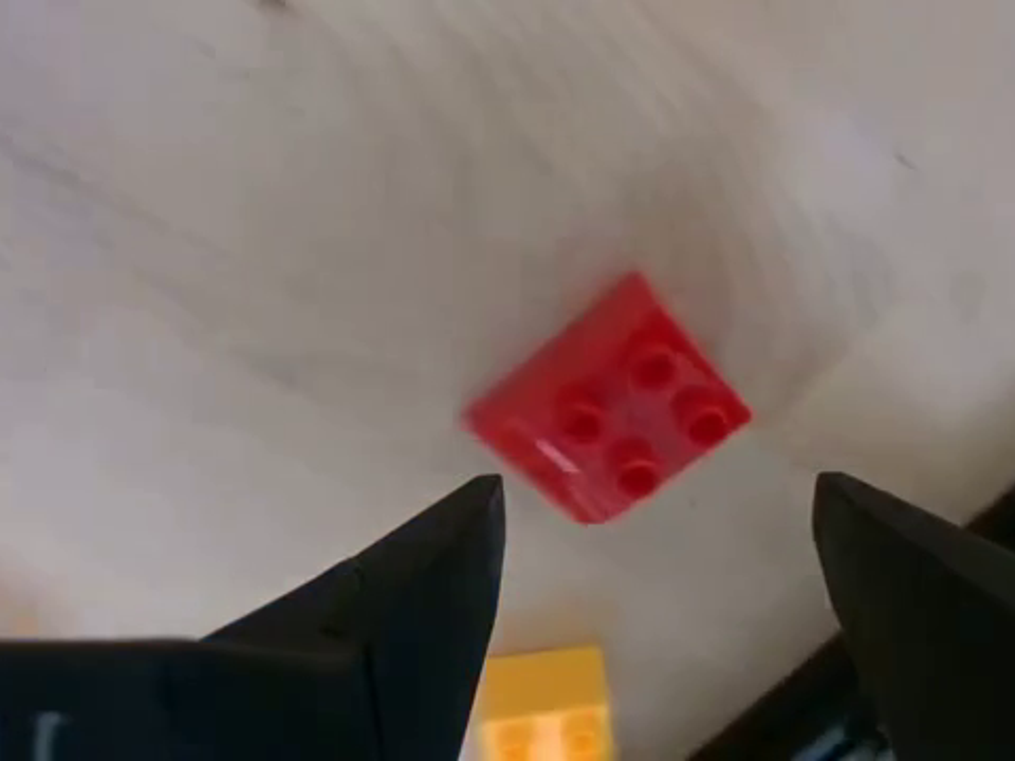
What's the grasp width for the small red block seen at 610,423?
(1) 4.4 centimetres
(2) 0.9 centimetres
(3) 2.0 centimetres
(1) 4.4 centimetres
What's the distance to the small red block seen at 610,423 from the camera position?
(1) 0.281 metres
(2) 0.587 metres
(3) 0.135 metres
(3) 0.135 metres
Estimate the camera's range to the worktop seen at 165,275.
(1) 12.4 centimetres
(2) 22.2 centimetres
(1) 12.4 centimetres
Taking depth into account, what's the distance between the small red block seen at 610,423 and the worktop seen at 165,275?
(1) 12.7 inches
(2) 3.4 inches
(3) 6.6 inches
(2) 3.4 inches
